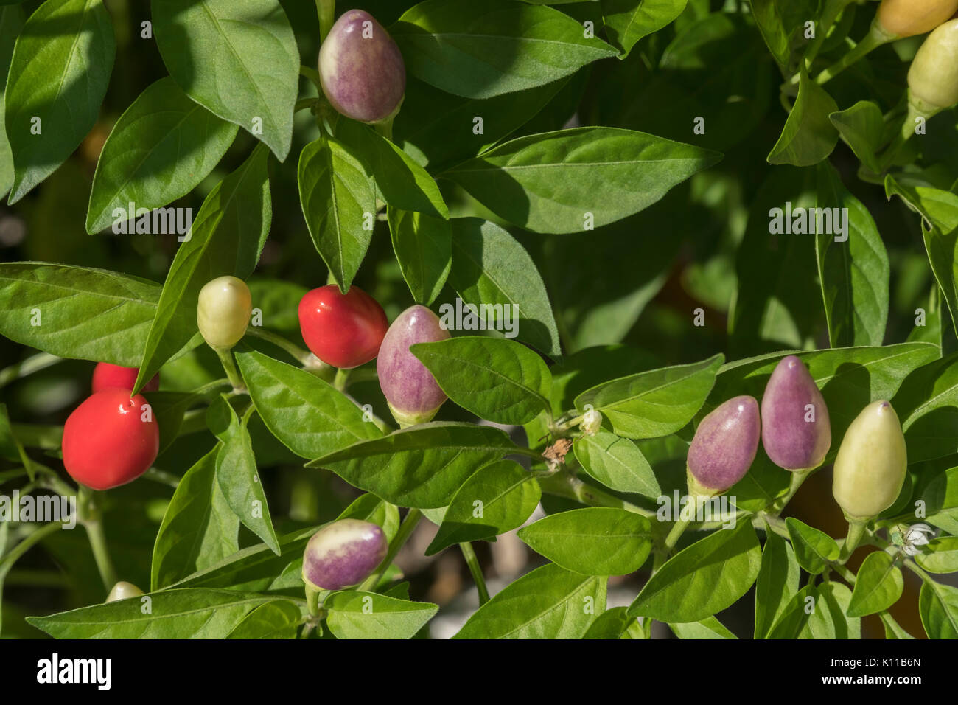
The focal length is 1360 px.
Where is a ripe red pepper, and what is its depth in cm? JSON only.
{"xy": [110, 439], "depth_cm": 28.9}
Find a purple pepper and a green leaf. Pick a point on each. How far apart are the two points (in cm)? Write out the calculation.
Purple pepper: pixel (408, 369), depth ≈ 26.8 cm
Green leaf: pixel (578, 176), depth ≈ 28.4 cm
Difference across the image ≈ 5.3 cm
Depth difference = 28.4 − 26.8 = 1.6 cm
Distance = √(difference across the image² + depth difference²) = √(5.3² + 1.6²) = 5.5 cm
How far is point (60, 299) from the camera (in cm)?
28.6
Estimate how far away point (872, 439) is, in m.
0.259
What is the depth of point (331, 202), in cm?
27.0
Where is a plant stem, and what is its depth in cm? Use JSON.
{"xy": [585, 493], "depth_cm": 30.0}
